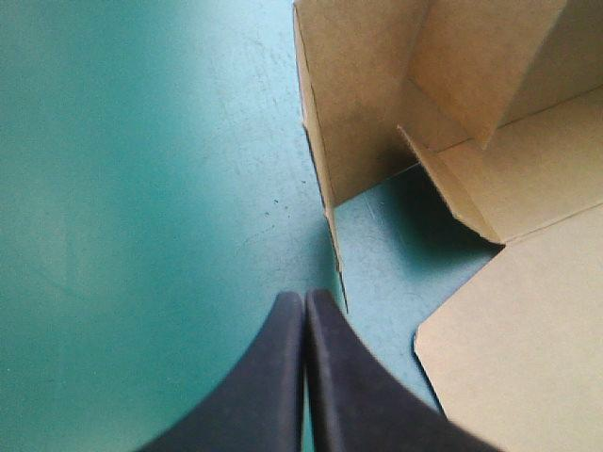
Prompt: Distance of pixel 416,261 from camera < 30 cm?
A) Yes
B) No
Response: B)

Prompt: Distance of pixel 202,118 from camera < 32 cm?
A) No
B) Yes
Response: A)

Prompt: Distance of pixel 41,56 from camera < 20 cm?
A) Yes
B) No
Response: B)

